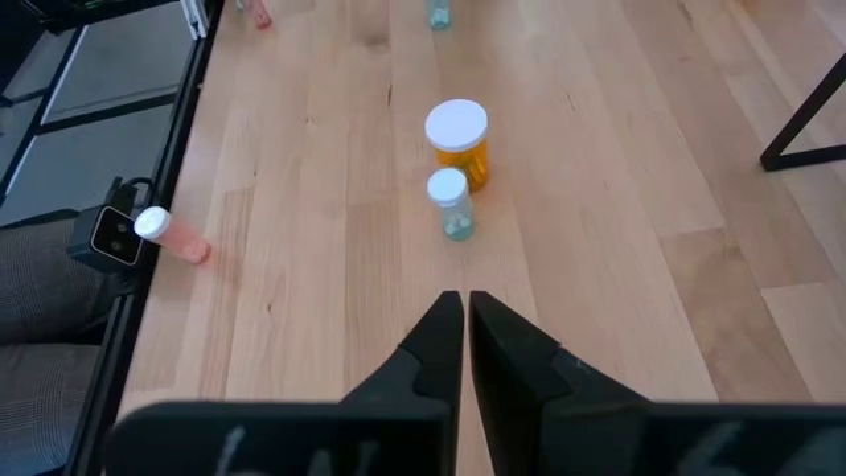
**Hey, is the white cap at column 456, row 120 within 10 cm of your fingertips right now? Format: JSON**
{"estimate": false}

